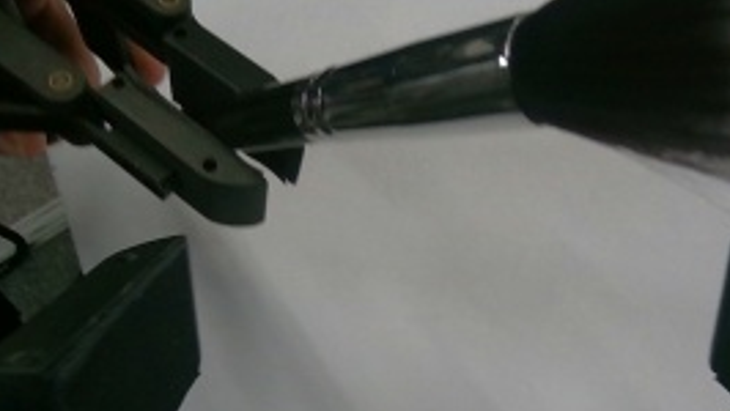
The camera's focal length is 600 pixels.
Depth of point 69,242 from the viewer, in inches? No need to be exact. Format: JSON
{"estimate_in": 48}

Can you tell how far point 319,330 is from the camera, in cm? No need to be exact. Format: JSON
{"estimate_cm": 23}

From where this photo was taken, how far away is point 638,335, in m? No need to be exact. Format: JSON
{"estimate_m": 0.19}

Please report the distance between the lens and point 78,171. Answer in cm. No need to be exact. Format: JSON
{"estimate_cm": 32}

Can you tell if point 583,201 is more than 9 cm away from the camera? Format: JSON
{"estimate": true}

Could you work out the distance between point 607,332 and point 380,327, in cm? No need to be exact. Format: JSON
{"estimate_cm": 8}

